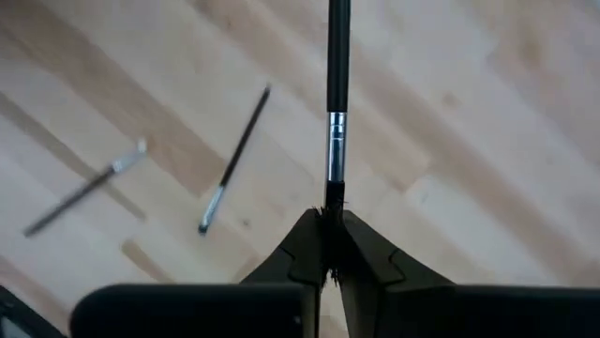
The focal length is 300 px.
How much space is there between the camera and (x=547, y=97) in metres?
0.299

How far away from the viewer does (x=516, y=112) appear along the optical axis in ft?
0.982

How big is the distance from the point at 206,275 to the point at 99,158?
0.153 meters

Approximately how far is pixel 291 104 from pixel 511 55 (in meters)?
0.222

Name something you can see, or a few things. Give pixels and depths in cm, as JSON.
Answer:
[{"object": "brush", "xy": [337, 103], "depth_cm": 9.5}]

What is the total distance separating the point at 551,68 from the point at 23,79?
20.09 inches

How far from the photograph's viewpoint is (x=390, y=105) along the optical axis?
0.296 m

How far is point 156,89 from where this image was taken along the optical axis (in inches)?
11.38

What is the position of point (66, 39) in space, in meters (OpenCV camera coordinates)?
(-0.221, -0.123, 0.284)

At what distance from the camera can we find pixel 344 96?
3.74 inches

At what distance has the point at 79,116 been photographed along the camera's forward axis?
288 millimetres

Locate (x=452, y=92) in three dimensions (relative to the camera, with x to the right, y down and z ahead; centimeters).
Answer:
(14.9, -7.6, 29.7)

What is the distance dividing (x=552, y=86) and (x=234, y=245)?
1.153 feet

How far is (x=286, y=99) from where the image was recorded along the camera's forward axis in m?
0.293

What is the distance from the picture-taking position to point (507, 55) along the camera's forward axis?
0.972ft
